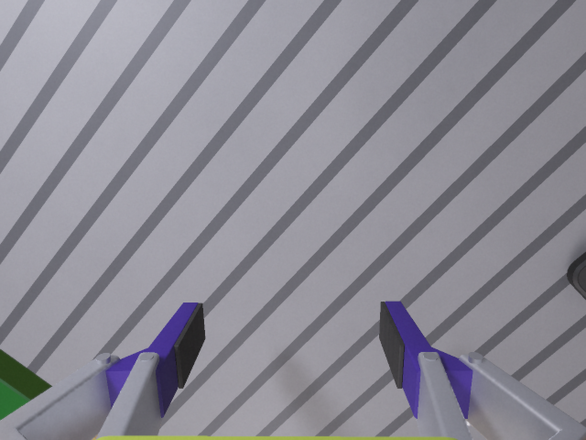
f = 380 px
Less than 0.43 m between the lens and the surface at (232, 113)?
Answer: yes
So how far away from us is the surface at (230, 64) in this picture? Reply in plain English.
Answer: Around 0.200 m.
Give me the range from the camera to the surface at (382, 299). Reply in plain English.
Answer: The surface at (382, 299) sits about 0.228 m away.
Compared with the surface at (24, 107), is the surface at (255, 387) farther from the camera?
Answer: yes
